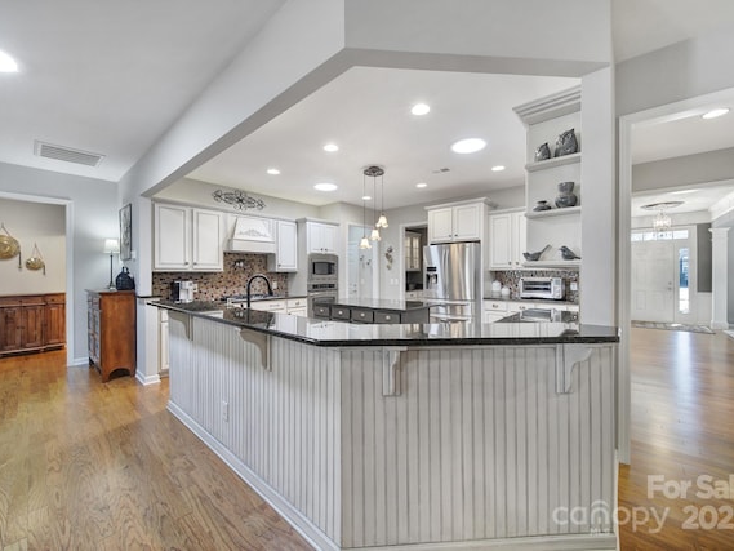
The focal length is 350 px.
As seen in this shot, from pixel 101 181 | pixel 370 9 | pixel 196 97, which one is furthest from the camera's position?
pixel 101 181

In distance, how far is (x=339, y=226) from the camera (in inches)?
245

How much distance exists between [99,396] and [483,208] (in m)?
5.20

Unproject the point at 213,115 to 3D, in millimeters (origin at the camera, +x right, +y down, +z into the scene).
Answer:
(-1080, -1126, 2430)

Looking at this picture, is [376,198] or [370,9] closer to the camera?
[370,9]

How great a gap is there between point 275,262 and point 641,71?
190 inches

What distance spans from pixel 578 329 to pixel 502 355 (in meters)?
0.36

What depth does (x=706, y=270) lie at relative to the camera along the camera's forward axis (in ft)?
24.1

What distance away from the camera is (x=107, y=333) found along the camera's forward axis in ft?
13.1

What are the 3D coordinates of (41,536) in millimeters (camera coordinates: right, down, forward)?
(-1512, 1212, 1607)

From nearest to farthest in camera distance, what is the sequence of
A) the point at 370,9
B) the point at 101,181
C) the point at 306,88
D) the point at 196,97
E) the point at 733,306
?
the point at 370,9, the point at 306,88, the point at 196,97, the point at 101,181, the point at 733,306

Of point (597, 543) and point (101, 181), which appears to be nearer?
point (597, 543)

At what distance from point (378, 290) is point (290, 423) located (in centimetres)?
509

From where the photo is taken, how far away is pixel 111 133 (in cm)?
324

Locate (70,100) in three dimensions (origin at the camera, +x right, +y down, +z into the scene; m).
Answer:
(-2.25, -1.33, 2.62)

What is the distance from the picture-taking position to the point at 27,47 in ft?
6.66

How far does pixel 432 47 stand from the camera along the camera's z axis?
4.81ft

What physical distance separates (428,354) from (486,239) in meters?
4.11

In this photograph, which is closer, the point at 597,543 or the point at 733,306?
the point at 597,543

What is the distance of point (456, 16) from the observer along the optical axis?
147cm

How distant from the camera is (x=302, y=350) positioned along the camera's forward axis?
1.65 m

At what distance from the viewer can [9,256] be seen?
526 cm

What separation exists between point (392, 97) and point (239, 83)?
1.06 meters
